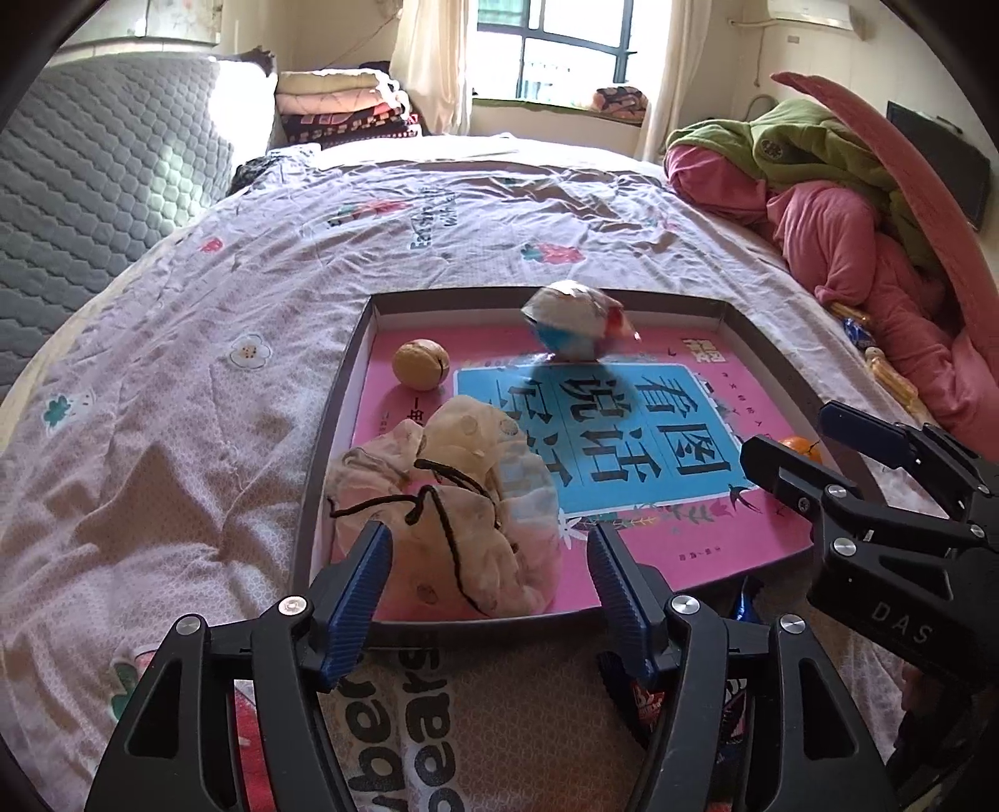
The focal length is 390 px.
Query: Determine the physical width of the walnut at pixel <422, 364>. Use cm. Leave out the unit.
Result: 3.3
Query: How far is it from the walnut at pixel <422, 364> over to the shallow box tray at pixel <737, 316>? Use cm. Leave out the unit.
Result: 26.1
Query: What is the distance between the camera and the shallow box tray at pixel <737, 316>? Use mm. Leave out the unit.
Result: 270
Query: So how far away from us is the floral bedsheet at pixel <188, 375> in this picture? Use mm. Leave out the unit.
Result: 210
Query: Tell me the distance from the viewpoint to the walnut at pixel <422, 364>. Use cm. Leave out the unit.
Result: 21.0
